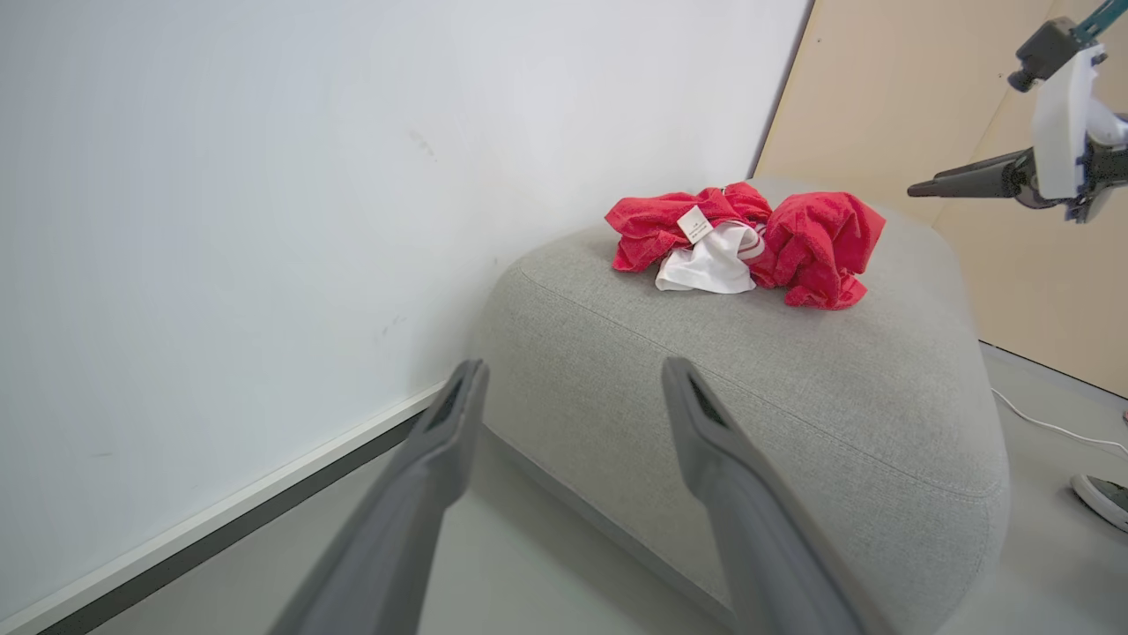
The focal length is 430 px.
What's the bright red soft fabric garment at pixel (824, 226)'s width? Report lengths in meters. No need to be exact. 0.11m.
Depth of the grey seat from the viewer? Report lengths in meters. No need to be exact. 0.37m.
